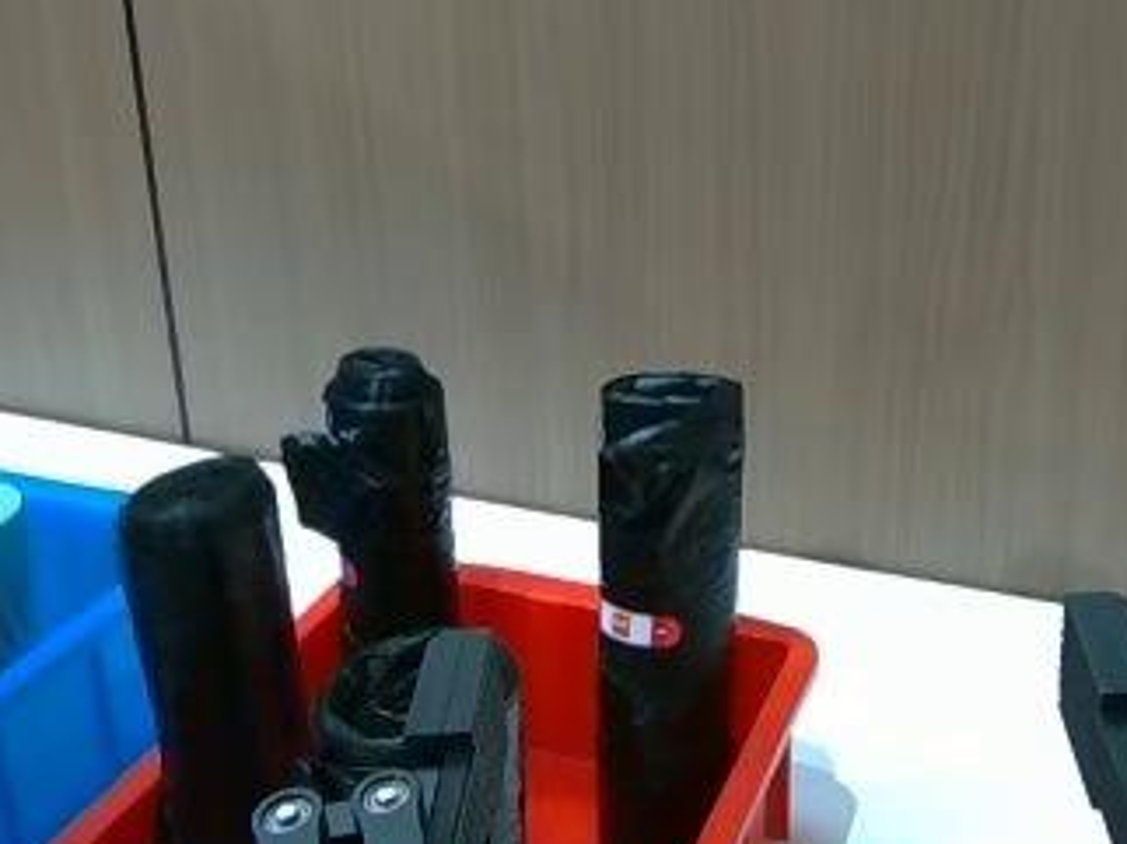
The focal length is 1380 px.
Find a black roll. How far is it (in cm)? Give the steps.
Location: (666, 422)
Opposite edges: (603, 623), (729, 623)
Span in pixels = 729 - 603 = 126 px
Real span ~ 4.0 cm
Depth = focal length * real span / span in pixels = 1380 * 4.0 / 126 = 43.8 cm
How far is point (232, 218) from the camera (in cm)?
68.7
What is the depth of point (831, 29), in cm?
56.6
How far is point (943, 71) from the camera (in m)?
0.557
